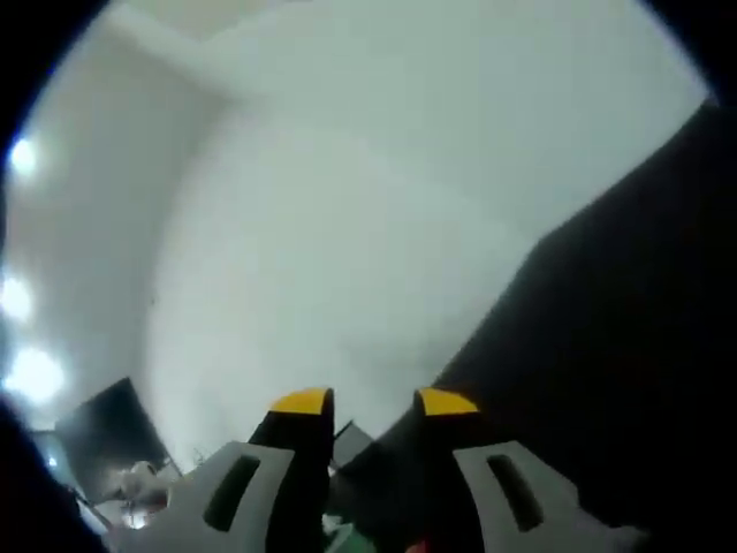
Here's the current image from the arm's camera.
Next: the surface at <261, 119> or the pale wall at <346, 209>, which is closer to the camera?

pale wall at <346, 209>

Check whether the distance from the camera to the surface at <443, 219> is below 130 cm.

Yes.

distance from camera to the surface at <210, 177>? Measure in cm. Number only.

89.6

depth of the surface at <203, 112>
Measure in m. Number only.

0.768

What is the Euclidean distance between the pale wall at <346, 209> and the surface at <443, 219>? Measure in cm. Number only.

27.2

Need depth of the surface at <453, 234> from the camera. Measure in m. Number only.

0.573

